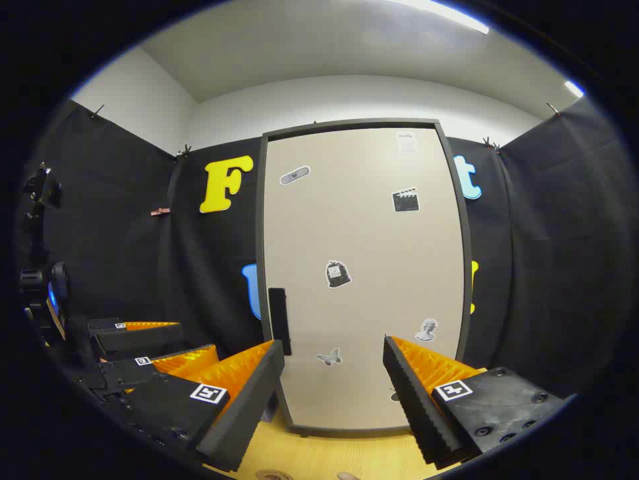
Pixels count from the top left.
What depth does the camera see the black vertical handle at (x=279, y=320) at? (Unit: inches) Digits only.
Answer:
14.1
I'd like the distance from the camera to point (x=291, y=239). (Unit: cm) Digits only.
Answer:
37.8
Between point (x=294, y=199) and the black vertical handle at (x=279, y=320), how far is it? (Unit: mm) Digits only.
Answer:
254
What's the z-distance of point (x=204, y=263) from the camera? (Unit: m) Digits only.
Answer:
1.008
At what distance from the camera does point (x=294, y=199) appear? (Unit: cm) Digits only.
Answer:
38.9
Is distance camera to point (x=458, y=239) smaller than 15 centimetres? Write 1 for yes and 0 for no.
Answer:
0
